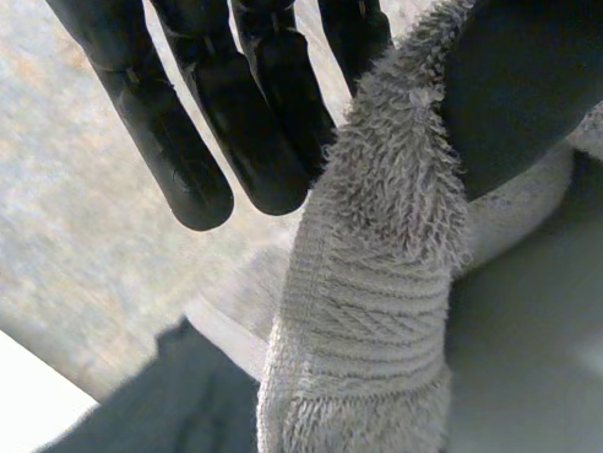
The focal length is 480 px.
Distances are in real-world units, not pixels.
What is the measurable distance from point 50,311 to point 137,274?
0.12 meters

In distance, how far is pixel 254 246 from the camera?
0.67 m

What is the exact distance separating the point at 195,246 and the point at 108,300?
133mm

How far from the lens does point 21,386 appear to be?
0.60m

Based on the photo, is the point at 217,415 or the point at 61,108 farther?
the point at 61,108

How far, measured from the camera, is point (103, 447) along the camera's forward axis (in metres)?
0.25

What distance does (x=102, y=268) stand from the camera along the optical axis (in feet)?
2.12

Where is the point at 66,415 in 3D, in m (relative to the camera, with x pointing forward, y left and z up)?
(0.617, 0.290, -0.234)

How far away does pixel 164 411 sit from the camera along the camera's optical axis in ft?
0.83

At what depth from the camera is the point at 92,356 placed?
66.0 centimetres

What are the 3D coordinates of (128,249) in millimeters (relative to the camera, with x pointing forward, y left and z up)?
(648, 228, -30)

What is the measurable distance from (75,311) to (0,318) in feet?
0.29

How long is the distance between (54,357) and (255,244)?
0.986 feet

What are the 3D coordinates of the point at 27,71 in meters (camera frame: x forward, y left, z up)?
(0.603, 0.337, 0.191)

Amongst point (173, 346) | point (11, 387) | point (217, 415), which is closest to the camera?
point (217, 415)

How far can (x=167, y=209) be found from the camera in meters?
0.65

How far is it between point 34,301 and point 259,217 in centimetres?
30.7

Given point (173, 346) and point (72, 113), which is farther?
point (72, 113)

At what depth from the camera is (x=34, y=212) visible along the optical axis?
62.6 centimetres

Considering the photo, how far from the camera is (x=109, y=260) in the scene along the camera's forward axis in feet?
2.12

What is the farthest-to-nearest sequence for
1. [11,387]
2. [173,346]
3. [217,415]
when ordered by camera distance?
[11,387] > [173,346] > [217,415]

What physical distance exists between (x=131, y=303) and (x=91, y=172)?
18.0 centimetres

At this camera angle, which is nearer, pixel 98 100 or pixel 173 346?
pixel 173 346
